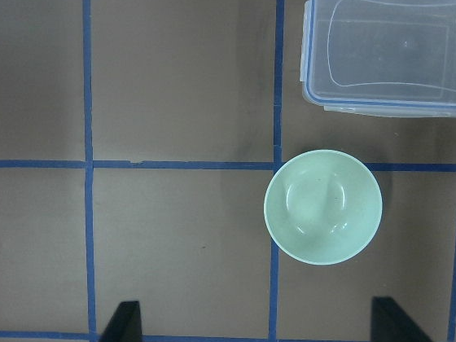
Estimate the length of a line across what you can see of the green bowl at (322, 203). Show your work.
Real size ≈ 13.3 cm
Opposite edges: (281, 248), (364, 166)
Size in pixels = √((364 − 281)² + (248 − 166)²) = 117 px
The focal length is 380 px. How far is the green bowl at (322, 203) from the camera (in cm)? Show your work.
Distance = focal length × real size ÷ size in pixels = 380 × 13.3 ÷ 117 = 43.2 cm
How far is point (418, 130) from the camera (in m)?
0.471
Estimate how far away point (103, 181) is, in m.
0.490
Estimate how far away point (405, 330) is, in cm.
12.0
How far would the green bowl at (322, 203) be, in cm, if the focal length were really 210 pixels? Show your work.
Distance = focal length × real size ÷ size in pixels = 210 × 13.3 ÷ 117 = 23.9 cm
